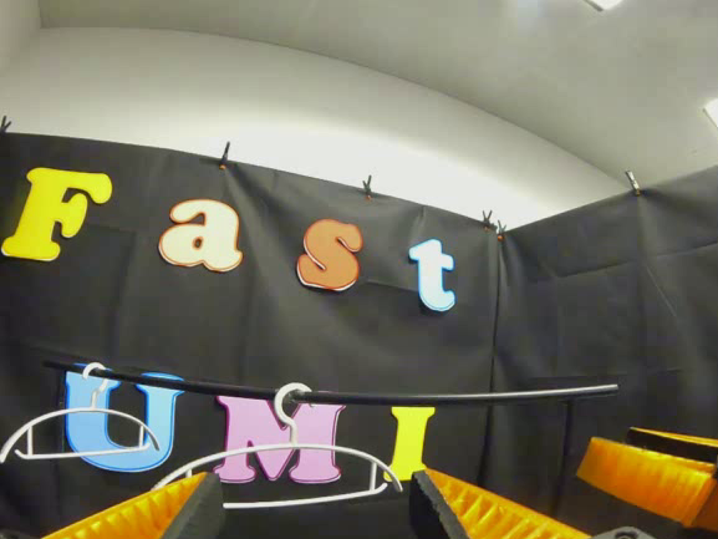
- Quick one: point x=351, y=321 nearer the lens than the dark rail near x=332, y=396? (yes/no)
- No
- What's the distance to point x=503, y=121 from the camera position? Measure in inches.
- About 87.5 inches
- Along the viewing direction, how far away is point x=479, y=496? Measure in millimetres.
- About 118 millimetres
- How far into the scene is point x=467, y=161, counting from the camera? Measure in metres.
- About 1.994 metres
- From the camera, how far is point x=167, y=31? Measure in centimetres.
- About 173.2 centimetres
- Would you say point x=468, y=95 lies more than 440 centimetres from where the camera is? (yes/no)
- No
